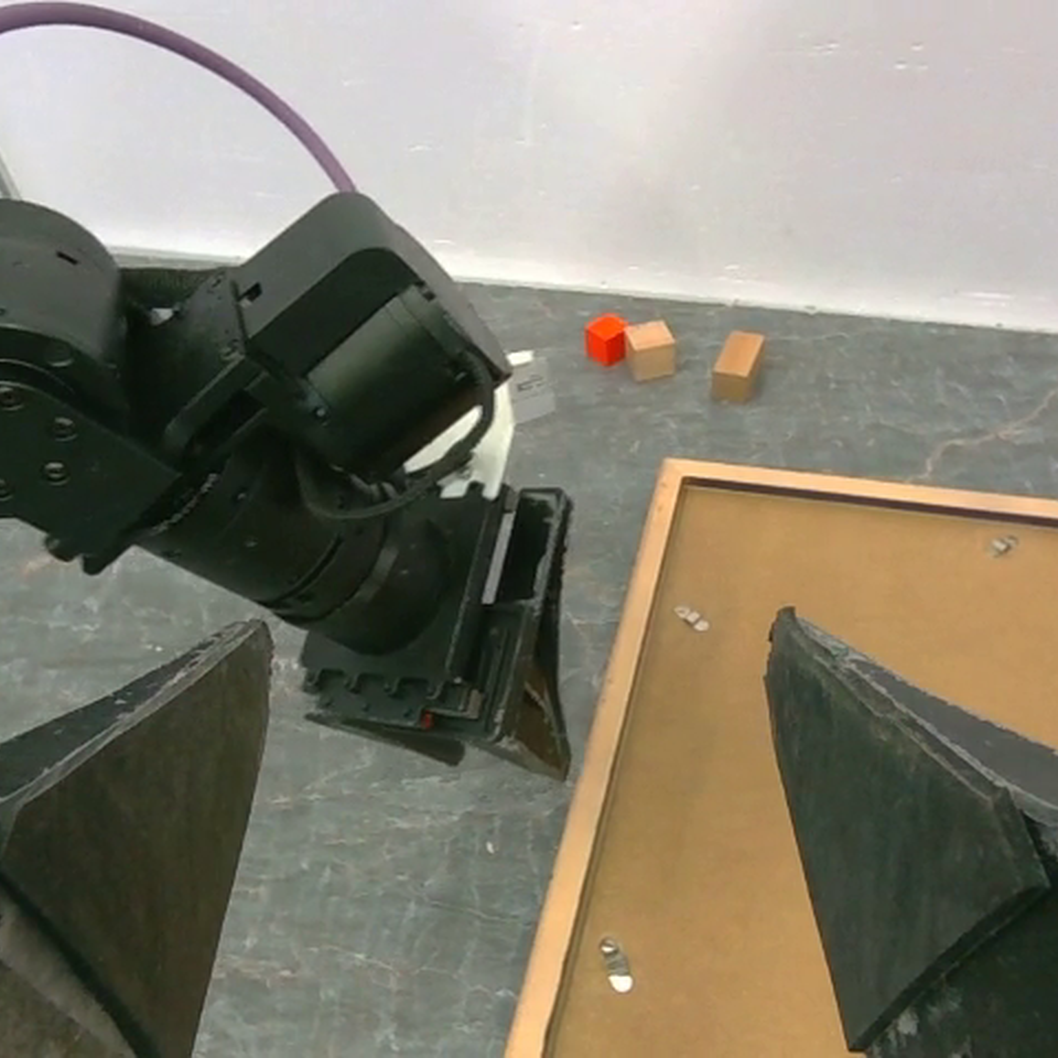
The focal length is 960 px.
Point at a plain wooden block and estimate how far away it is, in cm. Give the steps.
Location: (735, 369)
Edge pixels: (730, 402), (742, 333)
Apparent size = √((742 − 730)² + (402 − 333)²) = 70 px
Actual size ≈ 5.1 cm
Distance from the camera = focal length × actual size ÷ apparent size = 960 × 5.1 ÷ 70 = 69.9 cm
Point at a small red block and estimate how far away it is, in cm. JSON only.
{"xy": [605, 336], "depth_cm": 70.0}
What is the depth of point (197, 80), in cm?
79.8
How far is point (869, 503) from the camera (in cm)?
59.3
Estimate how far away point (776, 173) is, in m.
0.70
